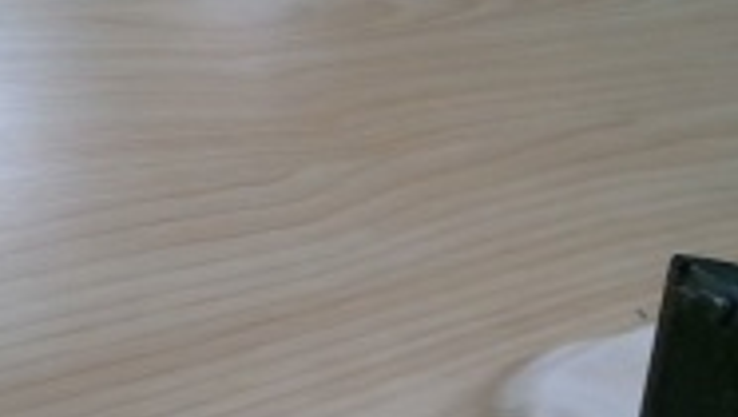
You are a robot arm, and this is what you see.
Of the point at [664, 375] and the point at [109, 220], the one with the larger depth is the point at [109, 220].
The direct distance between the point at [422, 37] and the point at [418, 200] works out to 4.5 inches.
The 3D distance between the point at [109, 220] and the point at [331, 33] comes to 6.0 inches.
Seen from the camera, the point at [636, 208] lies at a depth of 12.0 inches.
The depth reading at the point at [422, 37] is 14.2 inches.
